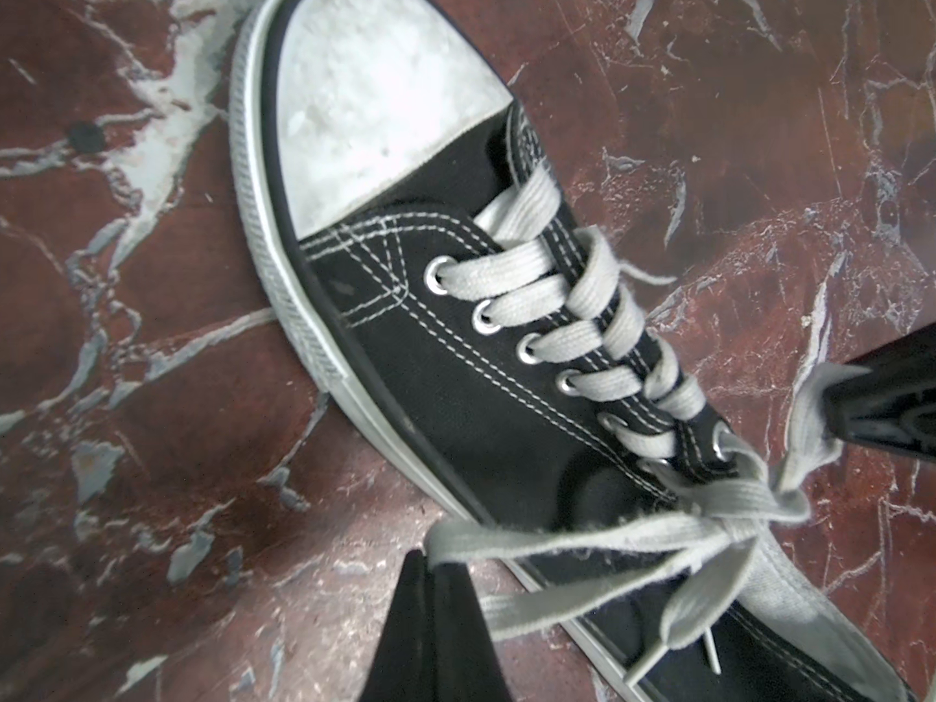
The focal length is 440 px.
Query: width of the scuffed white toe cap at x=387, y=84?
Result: I'd estimate 5.3 cm.
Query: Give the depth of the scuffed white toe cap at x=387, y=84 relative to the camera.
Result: I'd estimate 10.2 cm.
